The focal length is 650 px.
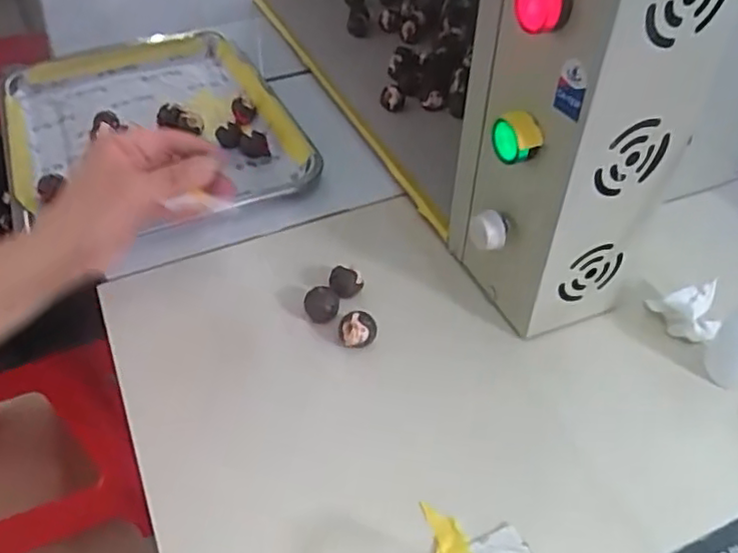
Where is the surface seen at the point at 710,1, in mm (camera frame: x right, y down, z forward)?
(168, -136, 326)

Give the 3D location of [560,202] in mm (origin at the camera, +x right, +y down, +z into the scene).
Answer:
(113, -44, 387)

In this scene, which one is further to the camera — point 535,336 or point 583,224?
point 535,336

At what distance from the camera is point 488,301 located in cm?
48.3

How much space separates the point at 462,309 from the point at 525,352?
56mm

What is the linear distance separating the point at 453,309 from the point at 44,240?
0.925 ft

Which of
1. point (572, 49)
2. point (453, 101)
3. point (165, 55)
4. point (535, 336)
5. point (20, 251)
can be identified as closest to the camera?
point (572, 49)

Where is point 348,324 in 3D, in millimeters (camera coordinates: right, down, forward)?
(-14, 33, 442)

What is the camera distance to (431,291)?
49.5cm

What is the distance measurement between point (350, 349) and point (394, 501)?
4.52 inches

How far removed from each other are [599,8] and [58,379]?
81.1 cm

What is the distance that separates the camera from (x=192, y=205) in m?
0.446

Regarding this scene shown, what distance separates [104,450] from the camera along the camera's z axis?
0.946 m

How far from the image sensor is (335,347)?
455mm

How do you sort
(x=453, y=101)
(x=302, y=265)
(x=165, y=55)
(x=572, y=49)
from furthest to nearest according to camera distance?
(x=165, y=55) > (x=453, y=101) > (x=302, y=265) > (x=572, y=49)

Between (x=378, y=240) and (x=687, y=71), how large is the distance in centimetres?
26.0

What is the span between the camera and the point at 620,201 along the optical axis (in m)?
0.397

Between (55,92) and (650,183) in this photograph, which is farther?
(55,92)

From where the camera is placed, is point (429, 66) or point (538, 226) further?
point (429, 66)

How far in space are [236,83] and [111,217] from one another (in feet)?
1.152

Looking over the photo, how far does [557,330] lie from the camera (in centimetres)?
46.3

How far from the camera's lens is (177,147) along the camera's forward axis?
440 mm

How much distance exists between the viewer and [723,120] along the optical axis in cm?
50.1
